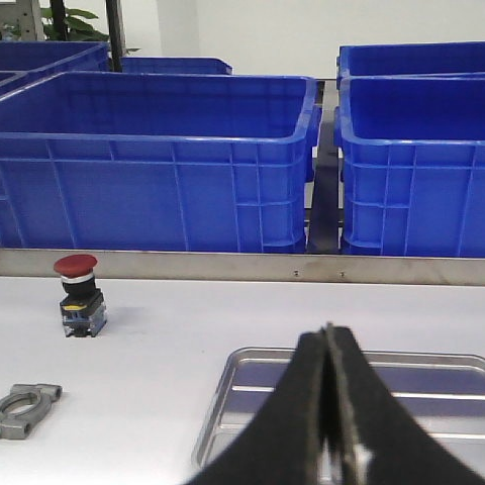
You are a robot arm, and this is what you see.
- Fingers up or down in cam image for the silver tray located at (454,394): down
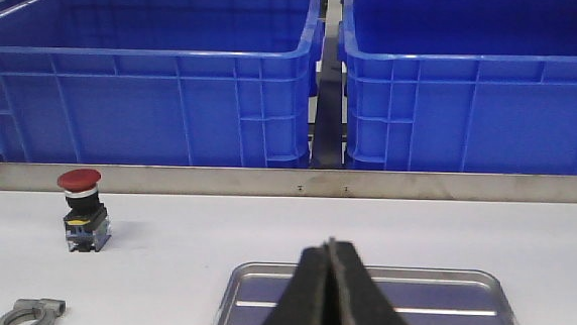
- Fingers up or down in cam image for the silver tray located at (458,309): down
